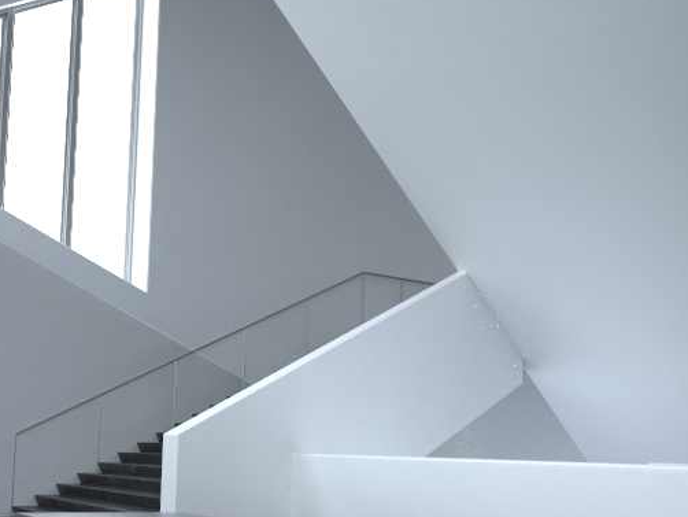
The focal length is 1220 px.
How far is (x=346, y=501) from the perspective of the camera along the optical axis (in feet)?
42.1

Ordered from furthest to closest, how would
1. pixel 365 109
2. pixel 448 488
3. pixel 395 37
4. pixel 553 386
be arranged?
1. pixel 553 386
2. pixel 365 109
3. pixel 395 37
4. pixel 448 488

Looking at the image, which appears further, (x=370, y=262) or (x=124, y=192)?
(x=370, y=262)

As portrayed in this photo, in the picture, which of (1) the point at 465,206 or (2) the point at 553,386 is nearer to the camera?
(1) the point at 465,206

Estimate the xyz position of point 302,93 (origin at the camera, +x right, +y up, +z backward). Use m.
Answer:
(-0.81, 3.18, -23.63)

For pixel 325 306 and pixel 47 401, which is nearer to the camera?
pixel 47 401

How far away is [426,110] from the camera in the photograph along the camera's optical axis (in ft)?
46.3

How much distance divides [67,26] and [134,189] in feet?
9.80

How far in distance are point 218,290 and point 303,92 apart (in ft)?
14.8

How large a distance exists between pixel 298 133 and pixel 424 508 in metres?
13.0

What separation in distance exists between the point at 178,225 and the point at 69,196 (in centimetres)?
200

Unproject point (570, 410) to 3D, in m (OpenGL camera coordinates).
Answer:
(3.54, -2.38, -18.98)

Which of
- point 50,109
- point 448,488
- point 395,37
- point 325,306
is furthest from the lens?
point 325,306

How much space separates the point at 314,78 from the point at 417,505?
13.7m

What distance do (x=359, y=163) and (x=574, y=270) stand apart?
10.4m

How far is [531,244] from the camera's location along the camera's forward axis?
14972 millimetres

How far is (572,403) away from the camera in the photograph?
1867cm

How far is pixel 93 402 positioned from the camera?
19666 millimetres

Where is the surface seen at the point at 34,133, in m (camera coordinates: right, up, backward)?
(-5.12, 2.06, -20.10)

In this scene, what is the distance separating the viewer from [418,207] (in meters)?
16.8

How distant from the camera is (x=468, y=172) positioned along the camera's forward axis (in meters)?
14.6

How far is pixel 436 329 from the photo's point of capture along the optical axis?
16.7m

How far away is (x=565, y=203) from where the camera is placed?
13386 mm
